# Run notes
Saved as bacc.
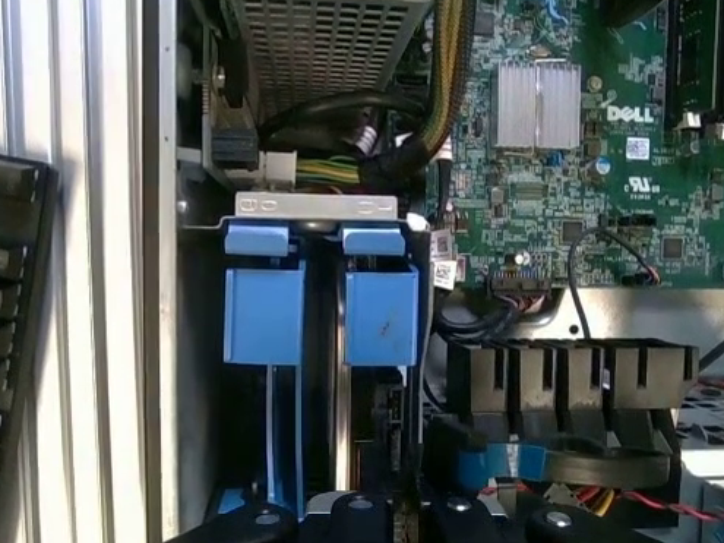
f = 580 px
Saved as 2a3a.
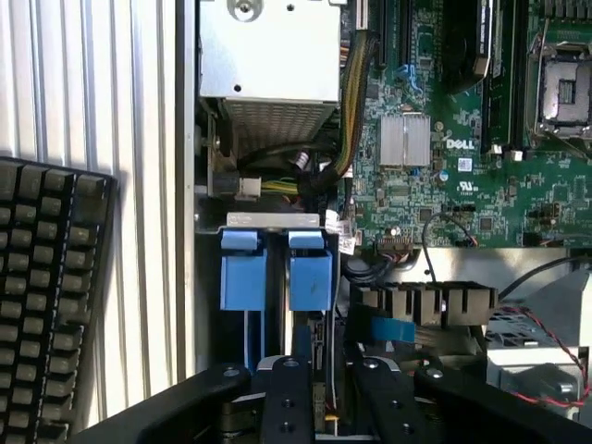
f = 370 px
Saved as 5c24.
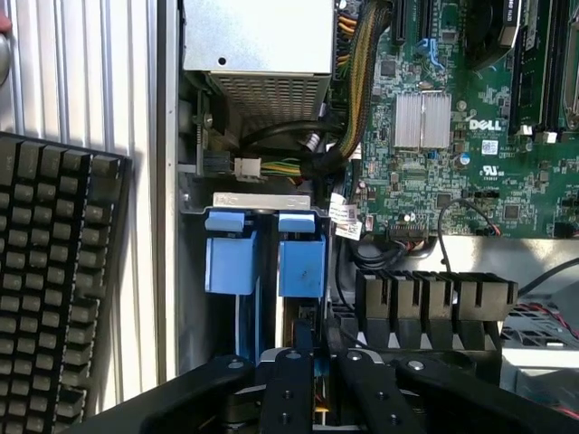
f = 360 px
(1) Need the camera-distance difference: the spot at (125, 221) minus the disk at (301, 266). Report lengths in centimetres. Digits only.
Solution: 15.8
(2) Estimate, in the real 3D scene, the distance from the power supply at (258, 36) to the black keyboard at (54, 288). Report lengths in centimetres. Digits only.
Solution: 27.8
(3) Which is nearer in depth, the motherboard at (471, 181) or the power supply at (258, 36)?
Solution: power supply
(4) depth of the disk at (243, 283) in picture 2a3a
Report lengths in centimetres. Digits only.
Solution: 17.5
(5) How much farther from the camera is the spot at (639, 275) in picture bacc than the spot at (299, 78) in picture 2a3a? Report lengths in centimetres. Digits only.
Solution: 14.0
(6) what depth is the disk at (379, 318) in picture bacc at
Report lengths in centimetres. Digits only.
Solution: 16.1
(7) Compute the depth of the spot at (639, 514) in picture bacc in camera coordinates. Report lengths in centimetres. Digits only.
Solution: 23.0
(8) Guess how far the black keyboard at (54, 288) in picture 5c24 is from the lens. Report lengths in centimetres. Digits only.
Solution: 30.1
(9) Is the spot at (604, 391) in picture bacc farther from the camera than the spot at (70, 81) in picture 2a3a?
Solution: no
